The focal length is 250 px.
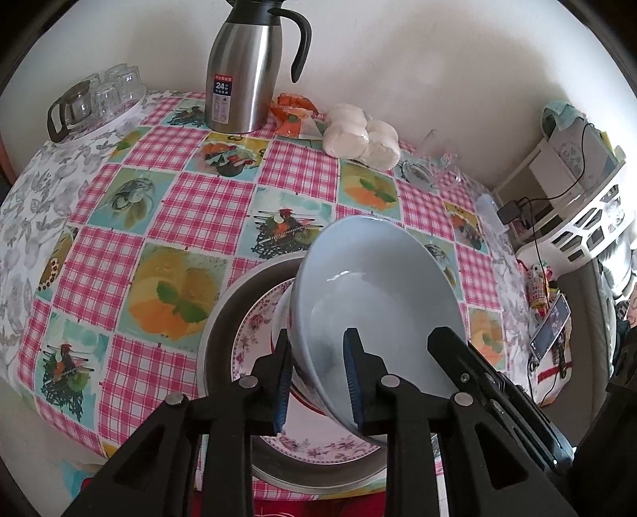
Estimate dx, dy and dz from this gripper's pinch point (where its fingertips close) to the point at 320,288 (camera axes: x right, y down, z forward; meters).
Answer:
(0.002, -0.026, 0.007)

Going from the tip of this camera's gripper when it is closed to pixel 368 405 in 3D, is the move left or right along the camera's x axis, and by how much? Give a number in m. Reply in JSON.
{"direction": "right", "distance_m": 0.017}

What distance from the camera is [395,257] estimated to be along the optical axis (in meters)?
0.15

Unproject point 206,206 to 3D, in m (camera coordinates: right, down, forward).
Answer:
(-0.151, -0.091, 0.298)

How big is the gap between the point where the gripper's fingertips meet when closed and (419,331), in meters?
0.07

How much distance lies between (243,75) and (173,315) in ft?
1.19

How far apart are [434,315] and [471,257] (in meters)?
0.36

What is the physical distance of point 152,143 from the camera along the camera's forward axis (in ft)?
1.03

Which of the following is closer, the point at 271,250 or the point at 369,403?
the point at 369,403

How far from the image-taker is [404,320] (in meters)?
0.16

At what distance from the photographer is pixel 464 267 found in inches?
15.70

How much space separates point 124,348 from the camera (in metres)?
0.19

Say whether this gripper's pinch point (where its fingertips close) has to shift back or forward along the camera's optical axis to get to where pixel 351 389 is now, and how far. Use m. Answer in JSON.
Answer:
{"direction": "back", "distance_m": 0.045}

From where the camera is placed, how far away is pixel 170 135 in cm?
33.5

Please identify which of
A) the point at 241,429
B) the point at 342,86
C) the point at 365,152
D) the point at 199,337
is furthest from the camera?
the point at 342,86

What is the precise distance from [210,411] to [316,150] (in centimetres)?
44.1

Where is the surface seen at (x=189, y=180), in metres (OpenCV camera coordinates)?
(-0.189, -0.138, 0.307)

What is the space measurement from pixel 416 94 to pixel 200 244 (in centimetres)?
58.5

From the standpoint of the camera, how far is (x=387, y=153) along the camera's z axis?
39.1cm

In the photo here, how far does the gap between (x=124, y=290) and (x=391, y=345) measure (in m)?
0.28

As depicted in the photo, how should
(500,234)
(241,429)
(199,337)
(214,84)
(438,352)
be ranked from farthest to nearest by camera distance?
(500,234)
(214,84)
(199,337)
(438,352)
(241,429)

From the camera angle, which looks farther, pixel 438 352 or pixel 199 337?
pixel 199 337

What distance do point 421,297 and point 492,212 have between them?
1.810 feet

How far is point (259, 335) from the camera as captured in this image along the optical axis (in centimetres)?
21.2

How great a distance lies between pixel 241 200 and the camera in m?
0.32

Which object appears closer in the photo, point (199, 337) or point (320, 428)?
point (320, 428)

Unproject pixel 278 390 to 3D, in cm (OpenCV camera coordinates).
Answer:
(-1.4, 4.1, 7.7)
